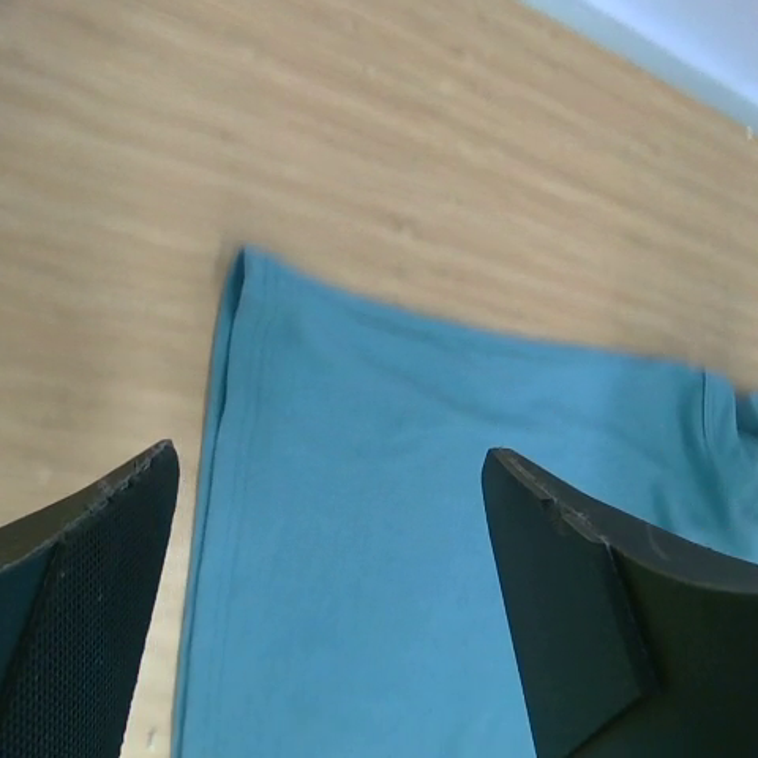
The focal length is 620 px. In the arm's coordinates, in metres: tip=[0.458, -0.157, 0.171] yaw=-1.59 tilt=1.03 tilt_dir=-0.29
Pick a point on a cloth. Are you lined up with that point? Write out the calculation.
Cloth: at (345, 630)
Going straight down, the gripper lands at: (200, 448)
Error right in the image ≈ 0.075 m
Error up in the image ≈ -0.094 m
Image right, in the arm's axes = (cos(yaw), sin(yaw)) = (cos(-1.59), sin(-1.59)) = (-0.019, -1.000)
Image up, in the arm's axes = (-sin(yaw), cos(yaw)) = (1.000, -0.019)
Move = error right × image right + error up × image up = 0.075 × (-0.019, -1.000) + (-0.094) × (1.000, -0.019) = (-0.095, -0.073) m
Goal = tip + move = (0.458, -0.157) + (-0.095, -0.073) = (0.363, -0.230) m
Distance to move = √((-0.095)² + (-0.073)²) = 0.120 m
Lined up (within 0.02 m)? 0.120 ≥ 0.02, so no
